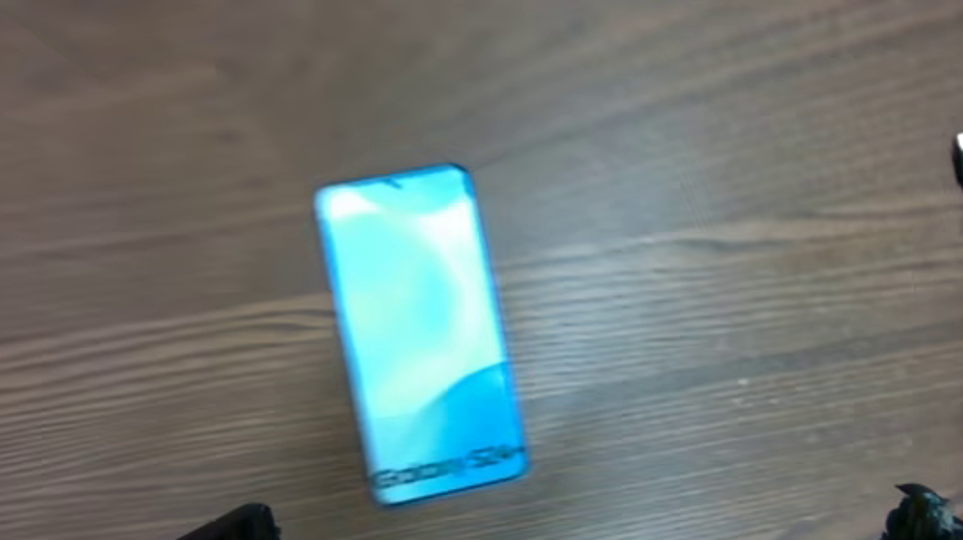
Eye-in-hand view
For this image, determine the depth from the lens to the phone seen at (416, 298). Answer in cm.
28.4 cm

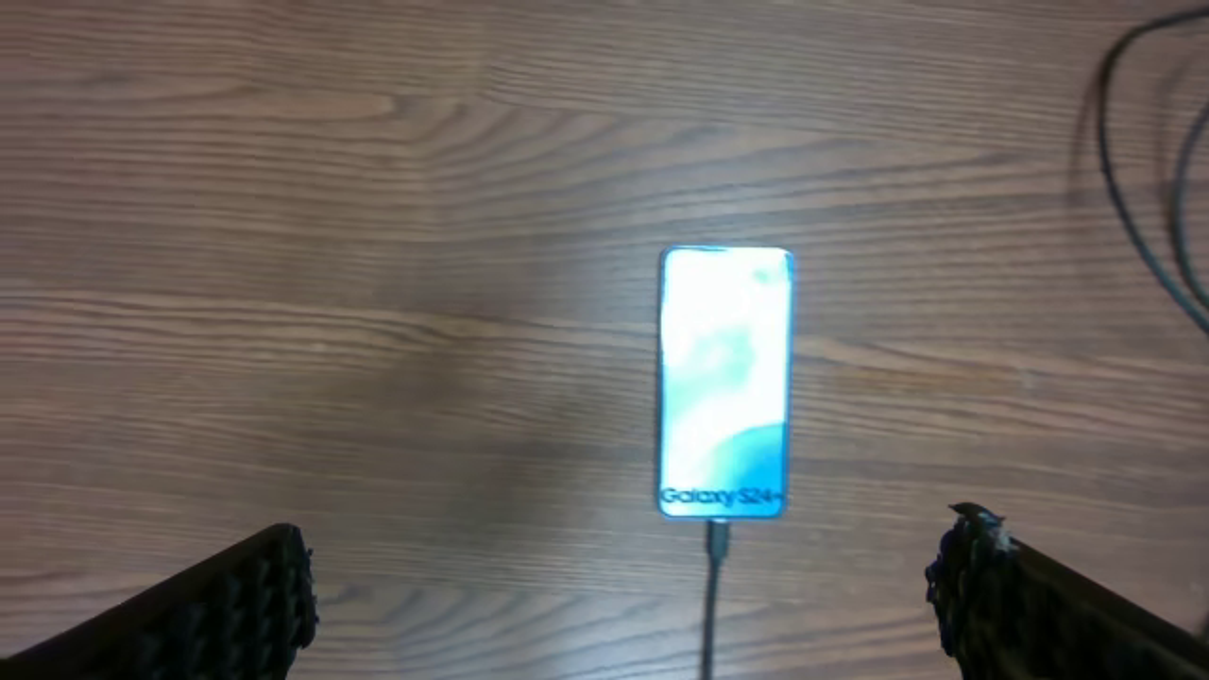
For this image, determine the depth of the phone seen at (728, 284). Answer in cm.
35.4 cm

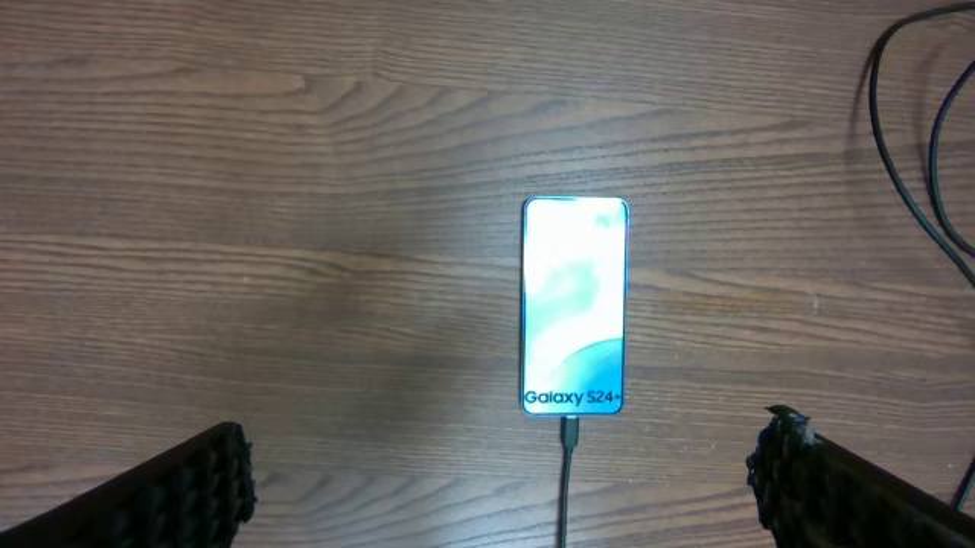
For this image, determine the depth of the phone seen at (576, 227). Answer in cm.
35.5 cm

